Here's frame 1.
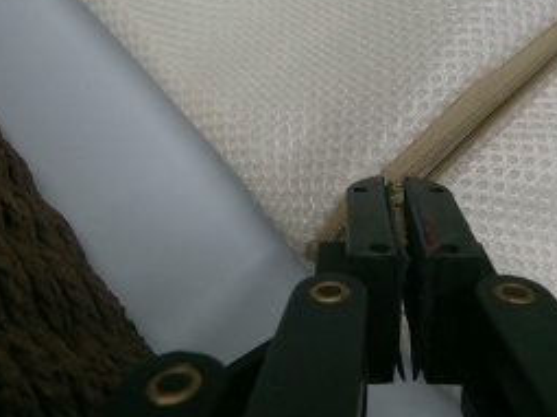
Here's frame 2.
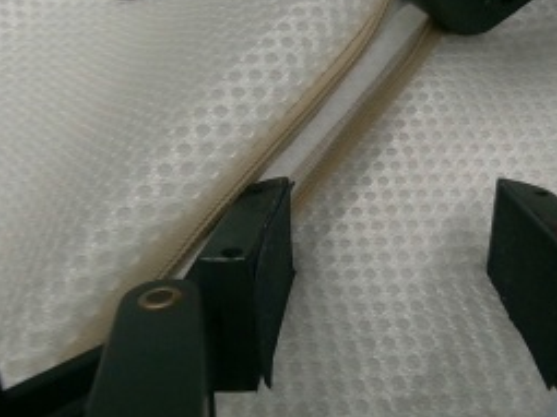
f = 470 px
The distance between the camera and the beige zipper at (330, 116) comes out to 111 mm.
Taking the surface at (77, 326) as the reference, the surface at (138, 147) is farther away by 23 mm.
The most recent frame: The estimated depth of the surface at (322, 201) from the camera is 103 mm.
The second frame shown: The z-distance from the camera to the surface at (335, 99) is 117 mm.
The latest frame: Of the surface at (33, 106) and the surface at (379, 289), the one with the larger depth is the surface at (33, 106).
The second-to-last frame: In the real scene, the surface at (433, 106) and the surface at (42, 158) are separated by 127 mm, point to point.
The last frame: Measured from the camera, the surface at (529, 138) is 108 mm away.
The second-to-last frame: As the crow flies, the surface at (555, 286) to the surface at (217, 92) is 111 mm.
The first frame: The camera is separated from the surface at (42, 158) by 167 mm.
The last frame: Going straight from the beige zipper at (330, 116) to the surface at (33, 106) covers 88 mm.
